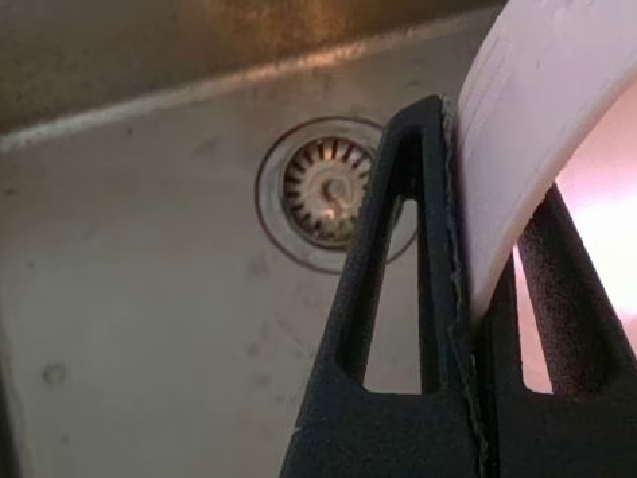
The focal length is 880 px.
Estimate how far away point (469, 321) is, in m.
0.096
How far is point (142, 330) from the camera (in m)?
0.542
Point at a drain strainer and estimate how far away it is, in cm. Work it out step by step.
Location: (315, 168)
Opposite edges: (290, 256), (331, 119)
Apparent size = √((331 - 290)² + (256 - 119)²) = 143 px
Actual size ≈ 9.7 cm
Depth = focal length · actual size / apparent size = 880 · 9.7 / 143 = 59.7 cm
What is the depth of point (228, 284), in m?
0.560
